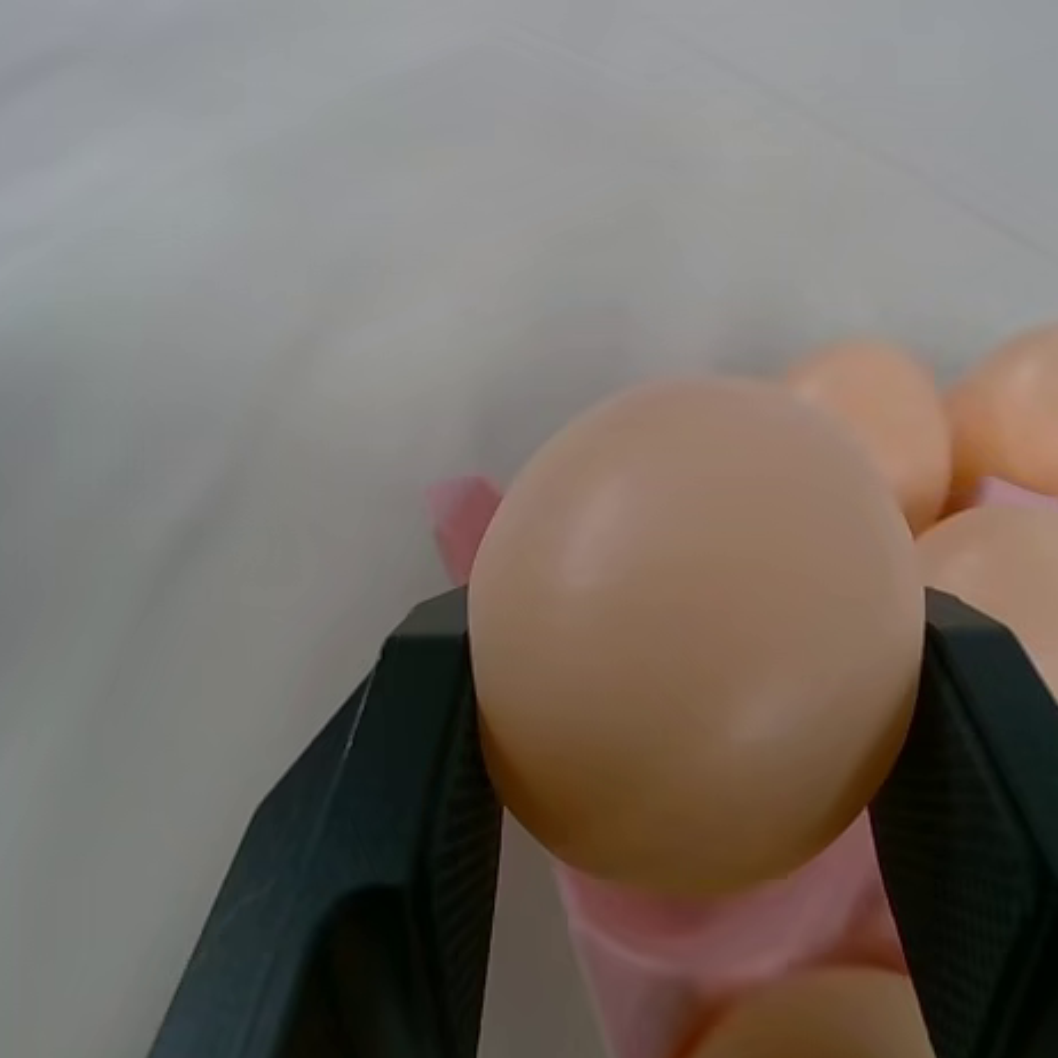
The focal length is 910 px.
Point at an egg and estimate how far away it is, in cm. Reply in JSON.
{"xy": [699, 601], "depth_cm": 7.0}
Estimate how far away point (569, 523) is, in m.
0.07
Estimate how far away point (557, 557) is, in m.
0.07
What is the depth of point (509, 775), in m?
0.07
